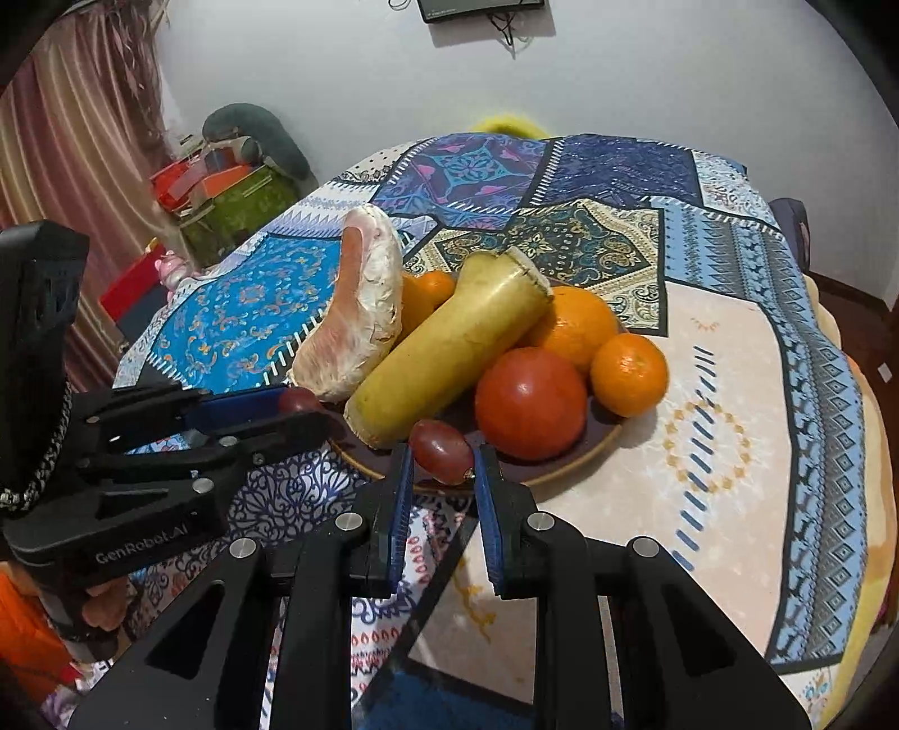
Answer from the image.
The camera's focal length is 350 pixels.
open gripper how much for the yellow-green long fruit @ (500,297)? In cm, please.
3.4 centimetres
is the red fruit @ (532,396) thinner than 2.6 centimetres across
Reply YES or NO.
NO
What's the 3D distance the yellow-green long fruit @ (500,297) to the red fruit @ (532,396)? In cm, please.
4.2 centimetres
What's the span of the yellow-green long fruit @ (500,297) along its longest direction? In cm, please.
10.8 centimetres
